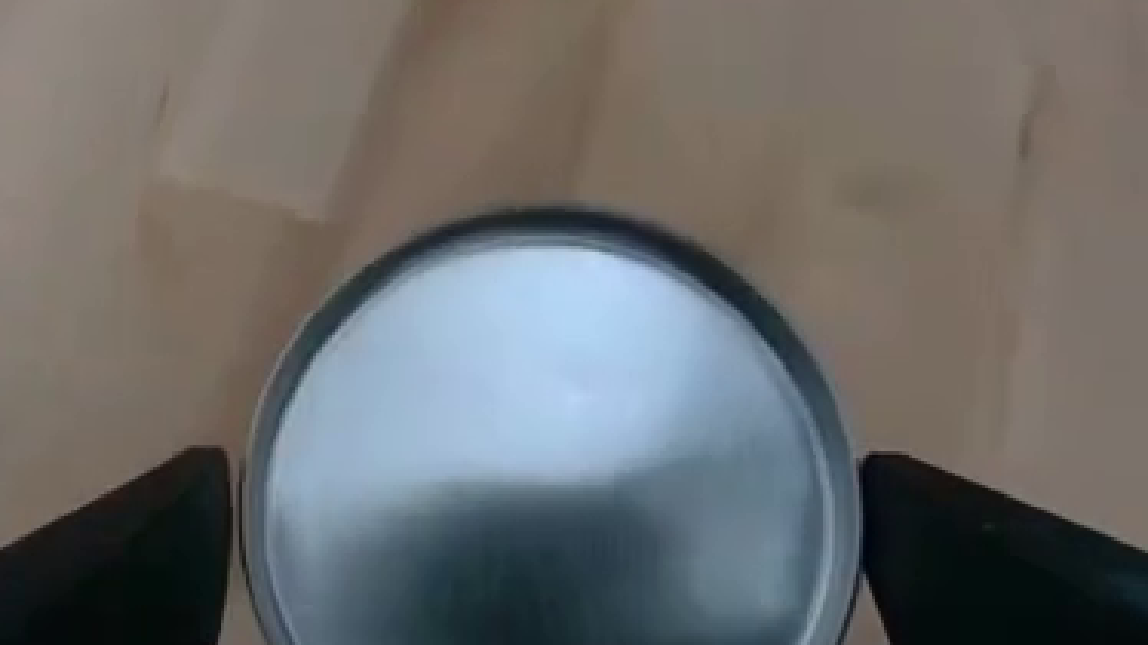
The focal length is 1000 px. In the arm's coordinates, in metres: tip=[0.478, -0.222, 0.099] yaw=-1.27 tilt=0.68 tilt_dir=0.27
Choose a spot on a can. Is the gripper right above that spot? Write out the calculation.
Can: at (541, 508)
Going straight down, the gripper lands at: (565, 505)
Error right in the picture ≈ -0.003 m
Error up in the picture ≈ 0.000 m
Picture right, in the arm's axes = (cos(yaw), sin(yaw)) = (cos(-1.27), sin(-1.27)) = (0.296, -0.955)
Picture up, in the arm's axes = (-sin(yaw), cos(yaw)) = (0.955, 0.296)
Move = error right · picture right + error up · picture up = -0.003 · (0.296, -0.955) + 0.000 · (0.955, 0.296) = (-0.001, 0.003) m
New position = tip + move = (0.478, -0.222) + (-0.001, 0.003) = (0.477, -0.219) m
Distance to move = √((-0.001)² + 0.003²) = 0.003 m
Lined up (within 0.02 m)? 0.003 < 0.02, so yes
